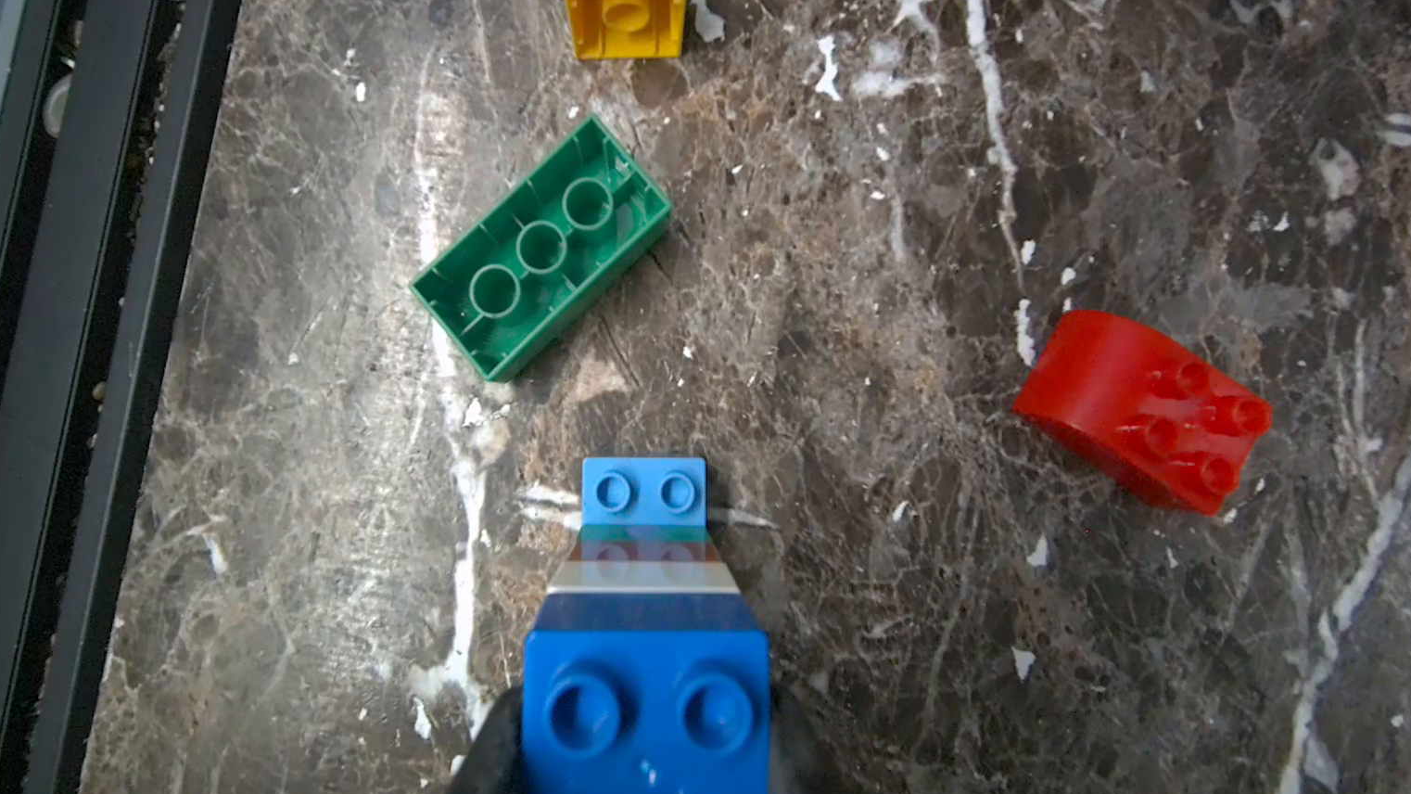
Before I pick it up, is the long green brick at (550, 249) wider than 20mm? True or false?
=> True.
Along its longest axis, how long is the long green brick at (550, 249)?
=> 65mm.
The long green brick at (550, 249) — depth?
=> 169mm.
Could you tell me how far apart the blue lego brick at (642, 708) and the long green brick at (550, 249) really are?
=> 116mm.
